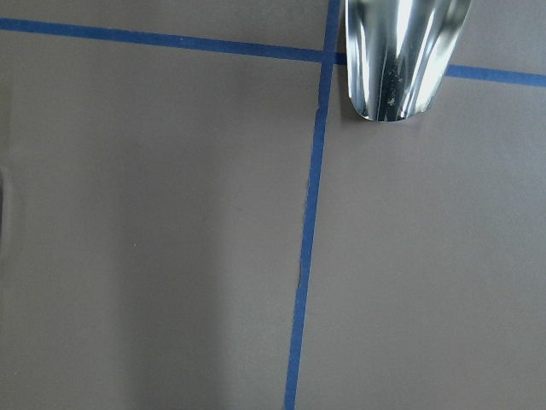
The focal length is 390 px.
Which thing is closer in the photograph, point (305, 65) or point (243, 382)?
point (305, 65)

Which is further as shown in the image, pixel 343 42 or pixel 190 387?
pixel 190 387

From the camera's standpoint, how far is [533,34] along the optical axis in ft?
1.129

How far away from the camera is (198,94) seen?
34.5 centimetres

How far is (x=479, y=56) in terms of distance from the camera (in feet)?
1.132

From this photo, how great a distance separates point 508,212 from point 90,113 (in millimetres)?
385

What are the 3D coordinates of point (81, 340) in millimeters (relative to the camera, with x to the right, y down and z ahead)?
(-177, 126, 363)

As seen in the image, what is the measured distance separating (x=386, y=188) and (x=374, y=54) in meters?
0.115

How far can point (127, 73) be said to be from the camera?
34.3 centimetres

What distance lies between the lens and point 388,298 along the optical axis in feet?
1.190

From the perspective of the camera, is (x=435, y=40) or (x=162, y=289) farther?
(x=162, y=289)

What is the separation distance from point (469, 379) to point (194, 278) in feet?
0.904

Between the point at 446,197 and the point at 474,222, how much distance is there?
0.115 ft

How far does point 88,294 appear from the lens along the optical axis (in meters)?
0.359

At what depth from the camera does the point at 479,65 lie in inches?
13.61

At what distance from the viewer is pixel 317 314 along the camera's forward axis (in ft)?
1.192

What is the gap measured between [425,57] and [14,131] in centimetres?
36.0

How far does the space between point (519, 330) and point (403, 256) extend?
0.132 metres

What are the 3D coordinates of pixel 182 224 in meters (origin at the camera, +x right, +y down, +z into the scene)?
(-0.081, 0.019, 0.355)

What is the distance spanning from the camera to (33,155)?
34.8 centimetres

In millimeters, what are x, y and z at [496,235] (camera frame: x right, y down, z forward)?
(204, 29, 359)
